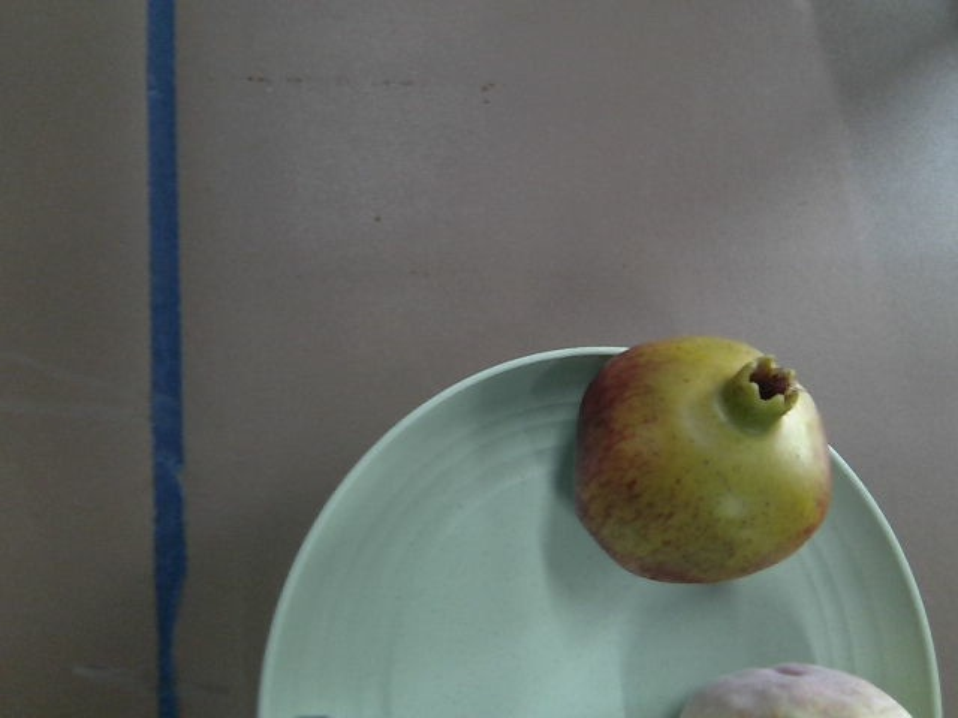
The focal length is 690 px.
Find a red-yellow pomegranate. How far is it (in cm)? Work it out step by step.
Pixel: (699, 456)
Endpoints: (577, 459), (828, 459)
Span in pixels = 828 − 577 = 251 px
Actual span ≈ 7.5 cm
Depth = focal length × actual span / span in pixels = 690 × 7.5 / 251 = 20.6 cm
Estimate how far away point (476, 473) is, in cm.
23.7
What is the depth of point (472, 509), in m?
0.238
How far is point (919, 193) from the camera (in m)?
0.318
